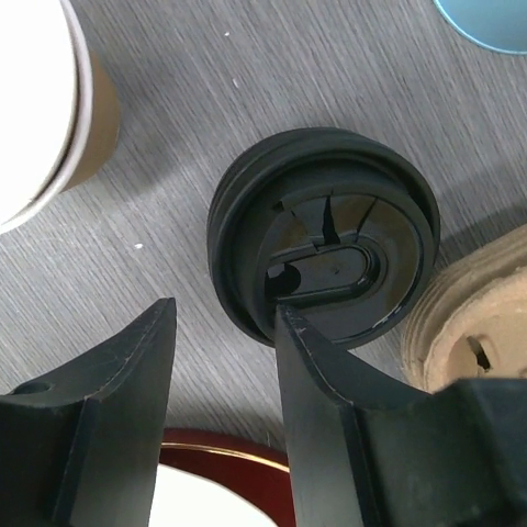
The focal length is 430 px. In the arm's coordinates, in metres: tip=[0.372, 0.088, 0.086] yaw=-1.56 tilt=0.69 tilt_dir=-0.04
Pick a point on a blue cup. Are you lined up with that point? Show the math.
Blue cup: at (506, 26)
Spot straight below the gripper: (222, 304)
Gap right in the picture ≈ 0.128 m
Gap up in the picture ≈ 0.117 m
Picture right, in the arm's axes = (cos(yaw), sin(yaw)) = (cos(-1.56), sin(-1.56)) = (0.011, -1.000)
Picture up, in the arm's axes = (-sin(yaw), cos(yaw)) = (1.000, 0.011)
Move = gap right * picture right + gap up * picture up = 0.128 * (0.011, -1.000) + 0.117 * (1.000, 0.011) = (0.118, -0.127) m
Target = tip + move = (0.372, 0.088) + (0.118, -0.127) = (0.490, -0.039) m
Distance to move = sqrt(0.118^2 + (-0.127)^2) = 0.173 m
Lined up (within 0.02 m)? 0.173 >= 0.02, so no
